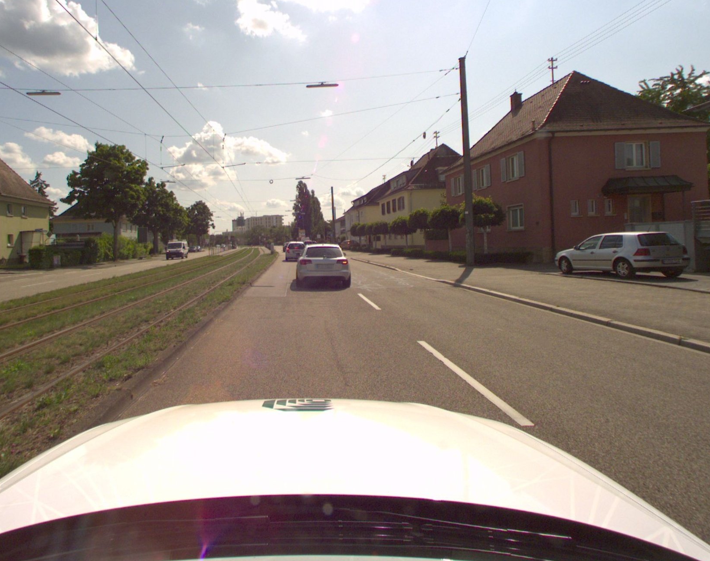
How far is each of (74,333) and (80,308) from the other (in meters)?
3.37

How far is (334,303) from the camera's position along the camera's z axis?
10.5m

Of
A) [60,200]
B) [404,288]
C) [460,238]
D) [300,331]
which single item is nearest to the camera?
[300,331]

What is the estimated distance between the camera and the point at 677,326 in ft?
25.4

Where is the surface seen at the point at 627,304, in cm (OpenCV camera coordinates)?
(550, 44, 981)

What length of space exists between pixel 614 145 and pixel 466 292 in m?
16.7

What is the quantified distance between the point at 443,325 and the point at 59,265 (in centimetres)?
3699

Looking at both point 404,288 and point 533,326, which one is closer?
point 533,326

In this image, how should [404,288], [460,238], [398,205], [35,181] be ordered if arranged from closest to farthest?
[404,288] → [460,238] → [398,205] → [35,181]

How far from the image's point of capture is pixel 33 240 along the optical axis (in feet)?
121

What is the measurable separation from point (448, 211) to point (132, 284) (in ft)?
65.8

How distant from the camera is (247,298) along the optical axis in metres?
11.3

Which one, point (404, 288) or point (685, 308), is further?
point (404, 288)

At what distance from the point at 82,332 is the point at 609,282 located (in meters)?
13.9

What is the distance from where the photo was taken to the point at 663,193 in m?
24.3

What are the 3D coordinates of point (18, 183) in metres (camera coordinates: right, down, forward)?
(-33.44, -9.31, 36.43)

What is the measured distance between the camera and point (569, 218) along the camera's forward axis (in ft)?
77.4

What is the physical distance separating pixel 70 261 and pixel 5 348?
1420 inches

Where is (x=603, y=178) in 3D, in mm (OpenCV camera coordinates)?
(12578, -5321, 23703)

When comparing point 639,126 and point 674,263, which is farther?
point 639,126

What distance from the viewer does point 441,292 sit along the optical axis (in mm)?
12746

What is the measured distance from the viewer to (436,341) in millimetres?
6669

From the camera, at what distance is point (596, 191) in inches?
932
